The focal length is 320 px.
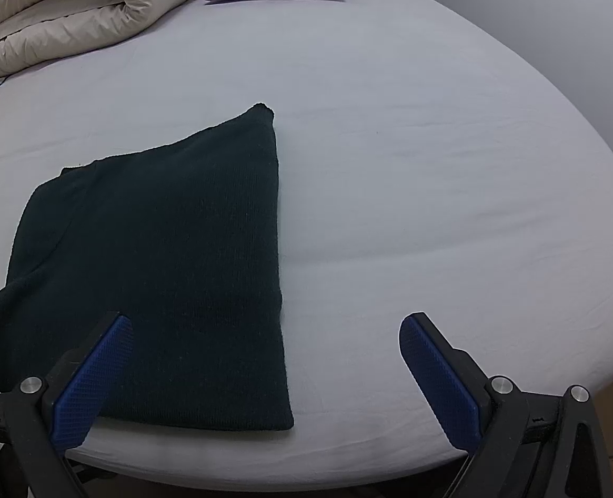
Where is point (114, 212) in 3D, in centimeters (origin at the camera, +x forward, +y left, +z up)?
(24.2, 16.3, 3.0)

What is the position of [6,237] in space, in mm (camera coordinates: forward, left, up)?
(249, 332, 7)

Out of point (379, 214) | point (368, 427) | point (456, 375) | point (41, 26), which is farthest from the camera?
point (41, 26)

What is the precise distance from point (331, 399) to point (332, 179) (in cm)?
19.0

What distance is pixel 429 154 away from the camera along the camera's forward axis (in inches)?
12.55

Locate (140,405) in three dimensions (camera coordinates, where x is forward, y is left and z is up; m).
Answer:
(0.159, 0.095, -0.095)

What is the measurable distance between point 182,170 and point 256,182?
0.069 meters

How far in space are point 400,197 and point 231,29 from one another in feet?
1.832

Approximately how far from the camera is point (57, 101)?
422mm

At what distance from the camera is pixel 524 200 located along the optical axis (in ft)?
0.938

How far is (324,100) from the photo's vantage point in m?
0.380

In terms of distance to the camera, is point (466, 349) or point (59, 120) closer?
point (466, 349)

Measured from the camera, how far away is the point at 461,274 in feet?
0.767

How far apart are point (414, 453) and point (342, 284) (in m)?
0.125

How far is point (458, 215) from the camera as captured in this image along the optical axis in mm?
269

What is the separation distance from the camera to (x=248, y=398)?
169mm

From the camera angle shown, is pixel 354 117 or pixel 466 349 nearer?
pixel 466 349

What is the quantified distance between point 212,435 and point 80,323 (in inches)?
4.73

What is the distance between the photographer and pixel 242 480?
149mm

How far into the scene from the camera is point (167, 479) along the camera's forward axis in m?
0.148

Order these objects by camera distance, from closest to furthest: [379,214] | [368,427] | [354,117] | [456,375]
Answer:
[456,375] < [368,427] < [379,214] < [354,117]

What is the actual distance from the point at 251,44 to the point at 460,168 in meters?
0.432

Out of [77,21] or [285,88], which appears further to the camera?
[77,21]
